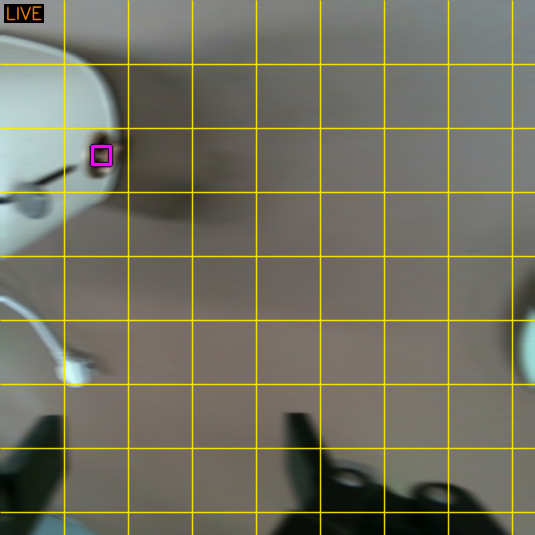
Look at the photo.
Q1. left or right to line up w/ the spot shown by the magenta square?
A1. left

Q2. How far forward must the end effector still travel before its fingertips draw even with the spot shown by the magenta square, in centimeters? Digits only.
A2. 21.0

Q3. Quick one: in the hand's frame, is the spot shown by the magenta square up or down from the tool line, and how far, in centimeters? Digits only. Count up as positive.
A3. 11.9

